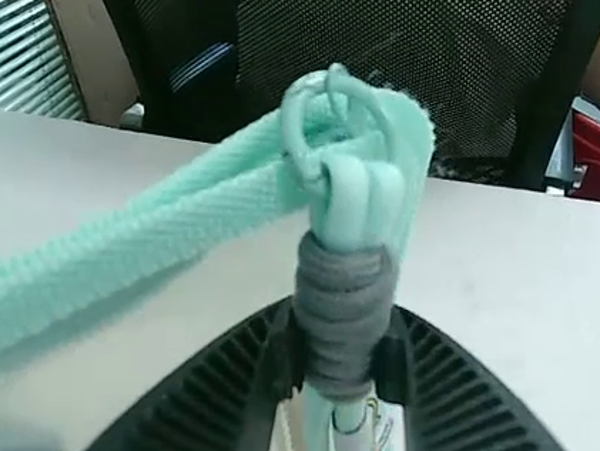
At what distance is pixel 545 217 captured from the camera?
45.8cm

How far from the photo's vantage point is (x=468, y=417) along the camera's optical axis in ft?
0.315

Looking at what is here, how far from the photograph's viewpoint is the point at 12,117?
0.541 m

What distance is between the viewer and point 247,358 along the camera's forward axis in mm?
115

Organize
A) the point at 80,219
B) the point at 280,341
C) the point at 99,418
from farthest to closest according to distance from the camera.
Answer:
the point at 80,219
the point at 99,418
the point at 280,341

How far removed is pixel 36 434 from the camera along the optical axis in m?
0.317

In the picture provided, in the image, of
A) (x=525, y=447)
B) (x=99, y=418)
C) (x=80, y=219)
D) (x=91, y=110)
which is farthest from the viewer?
(x=91, y=110)

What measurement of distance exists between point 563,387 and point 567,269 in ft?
0.329

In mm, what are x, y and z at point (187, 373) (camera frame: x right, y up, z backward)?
(-19, -25, -110)

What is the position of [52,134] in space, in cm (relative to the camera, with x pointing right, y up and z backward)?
(-19.2, 7.1, -52.3)

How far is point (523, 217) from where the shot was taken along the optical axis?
45.7 cm

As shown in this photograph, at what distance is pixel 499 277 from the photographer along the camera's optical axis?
40.7 centimetres

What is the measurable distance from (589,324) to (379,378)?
0.980 ft

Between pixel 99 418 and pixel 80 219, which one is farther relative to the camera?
pixel 80 219

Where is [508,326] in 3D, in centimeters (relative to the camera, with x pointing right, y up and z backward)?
(12.4, -6.0, -37.5)

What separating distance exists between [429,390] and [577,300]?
32.7 centimetres

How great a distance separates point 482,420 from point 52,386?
0.956 feet

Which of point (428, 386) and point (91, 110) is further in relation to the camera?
point (91, 110)

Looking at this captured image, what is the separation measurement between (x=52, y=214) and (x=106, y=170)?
5.7 centimetres

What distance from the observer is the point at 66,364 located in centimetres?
35.0

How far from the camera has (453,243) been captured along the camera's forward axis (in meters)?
0.432

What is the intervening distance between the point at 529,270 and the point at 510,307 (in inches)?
1.56

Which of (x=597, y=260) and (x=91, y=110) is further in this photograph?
(x=91, y=110)
